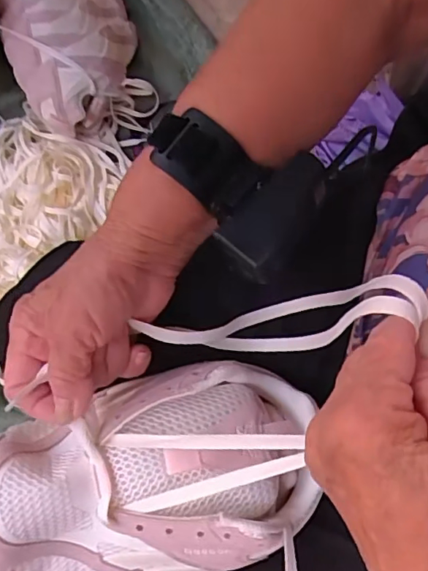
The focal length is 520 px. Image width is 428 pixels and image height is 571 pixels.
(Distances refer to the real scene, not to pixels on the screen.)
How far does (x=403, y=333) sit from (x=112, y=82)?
2.225 ft

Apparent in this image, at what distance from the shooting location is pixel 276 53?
279 millimetres

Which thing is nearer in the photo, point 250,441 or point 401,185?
point 250,441

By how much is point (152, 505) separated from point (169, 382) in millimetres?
67

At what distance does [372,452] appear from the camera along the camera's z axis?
6.47 inches

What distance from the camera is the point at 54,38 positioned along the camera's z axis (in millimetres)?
734

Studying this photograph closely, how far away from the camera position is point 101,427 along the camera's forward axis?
30.6 cm

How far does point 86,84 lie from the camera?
738mm

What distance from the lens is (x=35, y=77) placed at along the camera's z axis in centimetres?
75.8

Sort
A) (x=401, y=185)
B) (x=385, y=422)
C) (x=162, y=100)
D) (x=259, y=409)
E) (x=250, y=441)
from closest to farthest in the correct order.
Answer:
1. (x=385, y=422)
2. (x=250, y=441)
3. (x=259, y=409)
4. (x=401, y=185)
5. (x=162, y=100)

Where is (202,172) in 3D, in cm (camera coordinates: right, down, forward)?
(-0.4, -5.6, 26.5)

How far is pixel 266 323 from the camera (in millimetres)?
341

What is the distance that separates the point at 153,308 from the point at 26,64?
594 mm

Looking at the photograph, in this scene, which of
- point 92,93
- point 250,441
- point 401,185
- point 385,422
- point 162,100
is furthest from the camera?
point 162,100

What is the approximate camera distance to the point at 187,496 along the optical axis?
273mm

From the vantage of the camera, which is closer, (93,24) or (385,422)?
(385,422)

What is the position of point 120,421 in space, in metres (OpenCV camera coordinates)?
(-0.051, 0.078, 0.299)

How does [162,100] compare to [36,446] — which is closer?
[36,446]

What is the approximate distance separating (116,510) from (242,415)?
0.086 metres

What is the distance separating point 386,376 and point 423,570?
0.063 m

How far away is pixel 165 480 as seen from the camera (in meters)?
0.292

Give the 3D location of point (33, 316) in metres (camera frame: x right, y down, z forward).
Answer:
(-0.093, 0.017, 0.286)
